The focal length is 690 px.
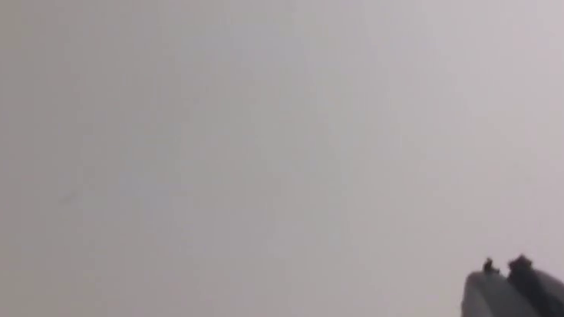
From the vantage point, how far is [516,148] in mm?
659

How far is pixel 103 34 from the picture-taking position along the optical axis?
628mm

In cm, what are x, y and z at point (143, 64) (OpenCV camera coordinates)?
(-12.8, -8.7, 63.2)

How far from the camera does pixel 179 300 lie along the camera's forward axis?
0.645 m

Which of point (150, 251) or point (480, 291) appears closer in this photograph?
point (480, 291)

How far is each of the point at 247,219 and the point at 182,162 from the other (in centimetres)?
8.0

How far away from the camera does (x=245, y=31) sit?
638mm

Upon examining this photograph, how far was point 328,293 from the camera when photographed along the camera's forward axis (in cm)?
65.5

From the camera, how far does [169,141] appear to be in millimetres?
637

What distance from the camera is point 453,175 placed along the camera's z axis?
2.153 feet

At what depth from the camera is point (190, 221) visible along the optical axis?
642 millimetres

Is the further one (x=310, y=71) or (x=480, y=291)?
(x=310, y=71)

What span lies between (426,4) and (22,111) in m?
0.383

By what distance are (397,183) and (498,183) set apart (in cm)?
9.2

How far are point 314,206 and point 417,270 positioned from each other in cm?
11.3

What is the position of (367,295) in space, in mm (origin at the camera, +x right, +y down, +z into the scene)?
(80, 128, 658)

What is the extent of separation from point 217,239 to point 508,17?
335 millimetres

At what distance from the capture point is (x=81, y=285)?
0.637 m

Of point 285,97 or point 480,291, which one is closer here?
point 480,291

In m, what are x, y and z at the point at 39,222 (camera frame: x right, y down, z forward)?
(-0.224, 0.060, 0.632)

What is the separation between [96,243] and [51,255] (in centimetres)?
4.3
